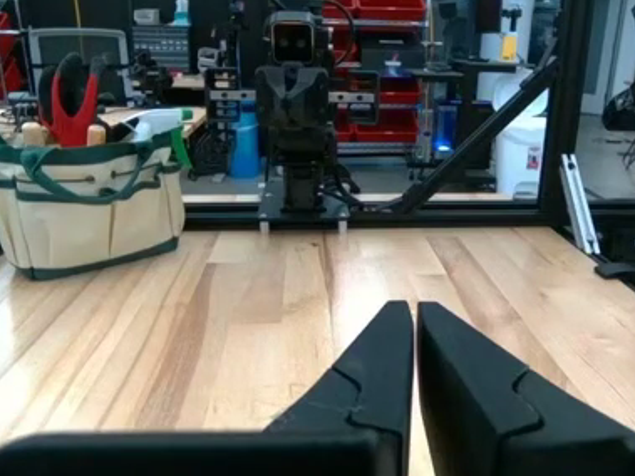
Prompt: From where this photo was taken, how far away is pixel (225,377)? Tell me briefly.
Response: Estimated at 42.7 cm.

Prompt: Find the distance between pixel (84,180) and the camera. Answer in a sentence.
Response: I'd estimate 57.2 cm.

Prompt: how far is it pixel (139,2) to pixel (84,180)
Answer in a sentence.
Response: My estimate is 459.2 cm.

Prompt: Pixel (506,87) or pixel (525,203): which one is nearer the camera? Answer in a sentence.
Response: Pixel (525,203) is in front.

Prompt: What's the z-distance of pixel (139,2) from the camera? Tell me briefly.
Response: Looks like 458.0 cm.

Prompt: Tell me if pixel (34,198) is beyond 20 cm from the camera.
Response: yes

